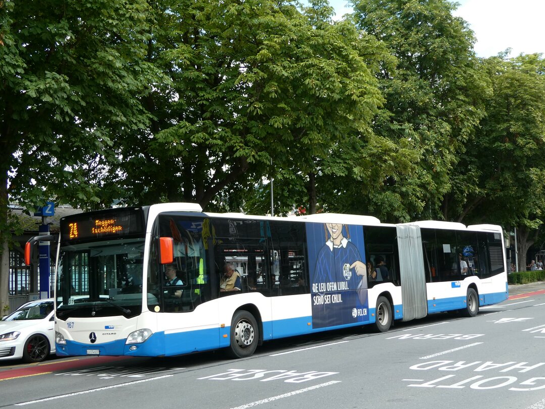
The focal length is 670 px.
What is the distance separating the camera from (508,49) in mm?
43237

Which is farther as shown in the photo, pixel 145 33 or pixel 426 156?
pixel 426 156

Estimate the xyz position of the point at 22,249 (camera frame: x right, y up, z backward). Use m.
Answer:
(-9.64, -1.74, -25.75)

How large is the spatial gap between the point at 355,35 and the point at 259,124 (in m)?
4.84

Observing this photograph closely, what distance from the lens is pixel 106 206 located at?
2180 cm

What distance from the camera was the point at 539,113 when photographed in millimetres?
37256

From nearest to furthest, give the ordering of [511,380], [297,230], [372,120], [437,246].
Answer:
[511,380], [297,230], [437,246], [372,120]

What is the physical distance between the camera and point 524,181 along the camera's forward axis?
123 ft

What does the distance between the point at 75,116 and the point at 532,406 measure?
13.0 meters

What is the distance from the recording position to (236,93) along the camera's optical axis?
2063cm

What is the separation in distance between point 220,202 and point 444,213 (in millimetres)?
15020

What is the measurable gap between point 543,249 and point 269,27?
61.6m

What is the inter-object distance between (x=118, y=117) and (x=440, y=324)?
11.0 metres

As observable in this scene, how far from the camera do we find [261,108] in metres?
20.6

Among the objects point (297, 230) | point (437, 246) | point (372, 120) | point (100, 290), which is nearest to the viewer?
point (100, 290)

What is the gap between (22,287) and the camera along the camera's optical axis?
92.7ft

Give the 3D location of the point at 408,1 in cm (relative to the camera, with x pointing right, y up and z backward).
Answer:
(680, 1016, -3387)

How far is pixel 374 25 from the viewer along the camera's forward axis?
33.2 metres

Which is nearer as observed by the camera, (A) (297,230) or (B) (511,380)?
(B) (511,380)

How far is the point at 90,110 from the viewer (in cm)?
1687

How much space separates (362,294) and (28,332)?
8379 mm

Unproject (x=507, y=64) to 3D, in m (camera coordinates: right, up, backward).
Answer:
(14.26, 8.50, -41.10)
